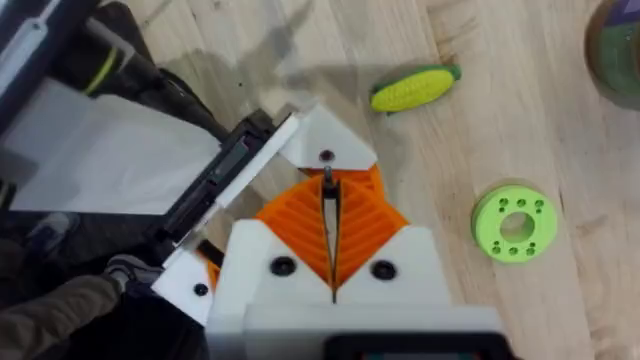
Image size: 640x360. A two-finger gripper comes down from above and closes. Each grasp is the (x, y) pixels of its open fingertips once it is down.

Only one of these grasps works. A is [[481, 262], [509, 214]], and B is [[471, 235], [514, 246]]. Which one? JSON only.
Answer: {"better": "A", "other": "too_narrow"}

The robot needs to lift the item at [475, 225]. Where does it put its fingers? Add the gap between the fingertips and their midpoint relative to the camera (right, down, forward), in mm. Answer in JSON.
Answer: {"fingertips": [[477, 257], [508, 223]], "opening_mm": 53, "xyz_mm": [196, 77, 427]}

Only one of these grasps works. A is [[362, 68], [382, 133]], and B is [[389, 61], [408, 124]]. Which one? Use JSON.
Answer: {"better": "B", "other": "slips"}

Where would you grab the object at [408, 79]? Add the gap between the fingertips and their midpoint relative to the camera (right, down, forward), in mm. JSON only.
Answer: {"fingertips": [[404, 62], [421, 113]], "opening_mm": 56, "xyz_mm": [94, -91, 386]}

